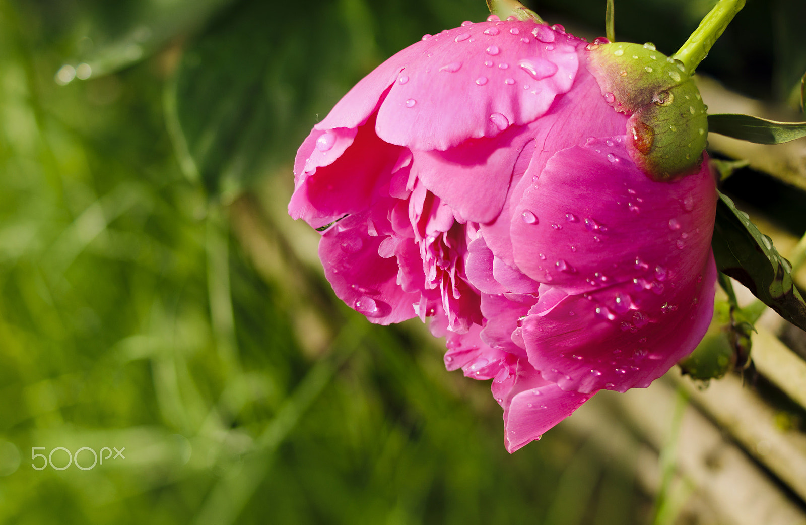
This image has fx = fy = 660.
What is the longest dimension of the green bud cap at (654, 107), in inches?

approx. 1.0 in

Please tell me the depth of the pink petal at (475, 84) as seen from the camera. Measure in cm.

approx. 11.5 cm

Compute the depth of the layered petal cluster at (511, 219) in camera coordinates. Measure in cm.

approx. 11.1 cm

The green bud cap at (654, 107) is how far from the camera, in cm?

approx. 11.3 cm

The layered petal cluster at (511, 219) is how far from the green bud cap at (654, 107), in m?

approx. 0.031 m

